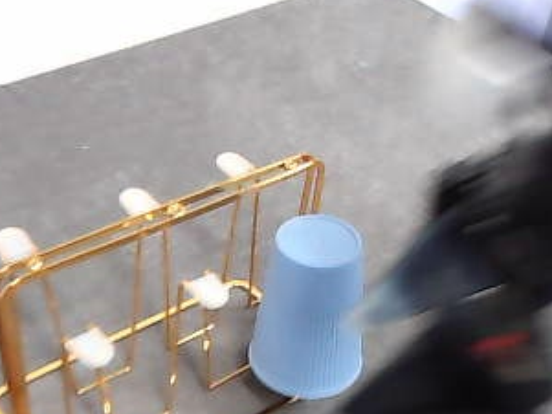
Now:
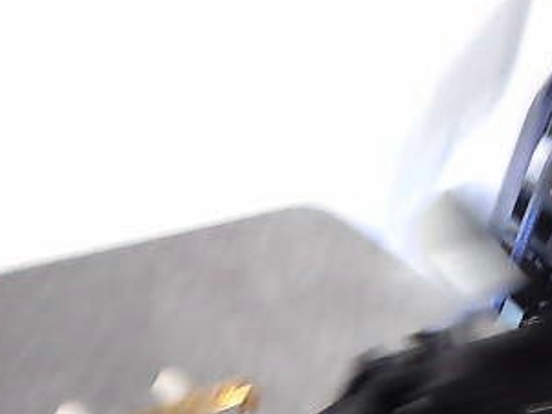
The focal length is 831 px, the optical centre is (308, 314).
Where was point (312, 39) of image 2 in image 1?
out of view
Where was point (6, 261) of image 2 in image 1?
[53, 57]
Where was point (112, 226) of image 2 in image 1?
[156, 13]
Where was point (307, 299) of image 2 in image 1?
[366, 77]
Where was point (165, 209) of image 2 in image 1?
out of view
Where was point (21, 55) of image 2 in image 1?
out of view
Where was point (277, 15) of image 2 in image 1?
out of view
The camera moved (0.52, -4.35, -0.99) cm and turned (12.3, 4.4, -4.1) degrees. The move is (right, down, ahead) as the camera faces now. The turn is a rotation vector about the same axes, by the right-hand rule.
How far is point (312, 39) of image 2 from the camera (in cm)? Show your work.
Same point in image 1: out of view, so can't triangulate
Depth by eye ≈ 107.0 cm
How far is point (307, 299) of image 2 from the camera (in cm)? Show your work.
Same point in image 1: (366, 77)
Lens distortion: small
Corrected for the turn = (366, 77) rotated by (-12.3, -4.4, 4.1) degrees = (311, 264)
Parallax in y = 264 - 299 = -35 px
Pixels from centre = 264 - 314 = -50 px
Depth = (focal length × move down - pixels from centre × move ahead) / parallax = (831 × (-4.35) - (-50) × (-0.99)) / (-35) = (-3614.85 - 49.5) / (-35) = -3664.35 / (-35) = 104.7 cm
